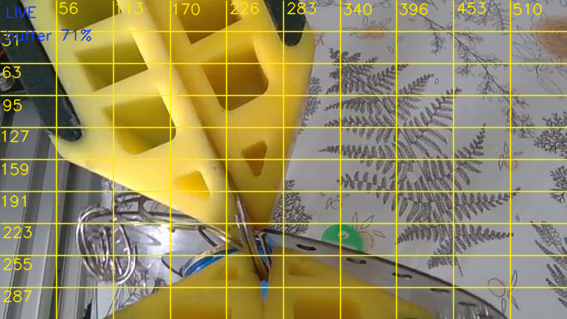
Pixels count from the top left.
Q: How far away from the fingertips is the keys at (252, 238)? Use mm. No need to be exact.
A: 17 millimeters
